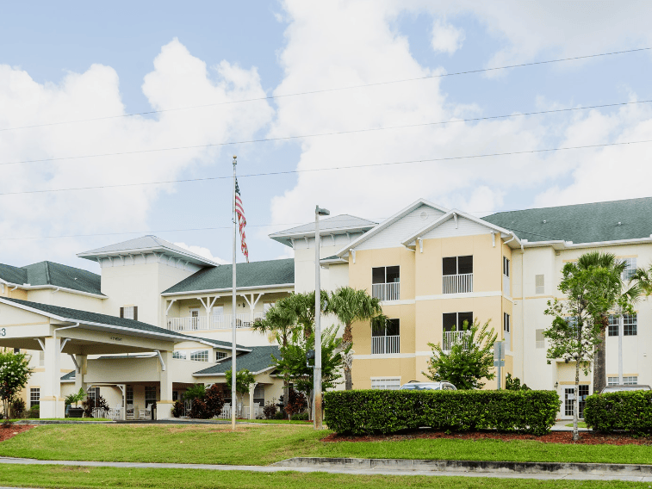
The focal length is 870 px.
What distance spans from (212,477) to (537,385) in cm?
2432

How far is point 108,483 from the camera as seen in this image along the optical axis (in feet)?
63.8

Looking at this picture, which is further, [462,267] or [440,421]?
[462,267]

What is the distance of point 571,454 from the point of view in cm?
2024

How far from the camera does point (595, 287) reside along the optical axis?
23846 mm

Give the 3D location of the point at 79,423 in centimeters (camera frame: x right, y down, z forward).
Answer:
(-943, 684, 3327)

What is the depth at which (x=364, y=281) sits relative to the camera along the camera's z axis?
42.9 meters

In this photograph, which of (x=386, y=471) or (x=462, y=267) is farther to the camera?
(x=462, y=267)

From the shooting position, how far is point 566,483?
17.1 meters

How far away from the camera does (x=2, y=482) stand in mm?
20218

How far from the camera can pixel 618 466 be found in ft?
61.4

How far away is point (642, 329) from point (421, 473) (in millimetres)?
22462

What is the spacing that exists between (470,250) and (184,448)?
18652 millimetres

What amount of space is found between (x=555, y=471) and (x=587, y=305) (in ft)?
19.9

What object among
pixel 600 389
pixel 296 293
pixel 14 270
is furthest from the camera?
pixel 14 270

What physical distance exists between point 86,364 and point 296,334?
37.7 feet

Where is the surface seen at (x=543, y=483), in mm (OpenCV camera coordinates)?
(4313, 4732, 17347)

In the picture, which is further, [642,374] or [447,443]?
[642,374]

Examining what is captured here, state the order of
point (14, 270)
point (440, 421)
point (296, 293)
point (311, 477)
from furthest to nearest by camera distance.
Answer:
point (14, 270) → point (296, 293) → point (440, 421) → point (311, 477)

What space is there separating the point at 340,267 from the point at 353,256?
10.3 feet

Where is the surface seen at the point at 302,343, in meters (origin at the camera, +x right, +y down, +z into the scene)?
(-1.08, 4.62, 40.55)

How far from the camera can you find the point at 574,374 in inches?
1609

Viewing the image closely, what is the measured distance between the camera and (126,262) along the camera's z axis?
5800 cm
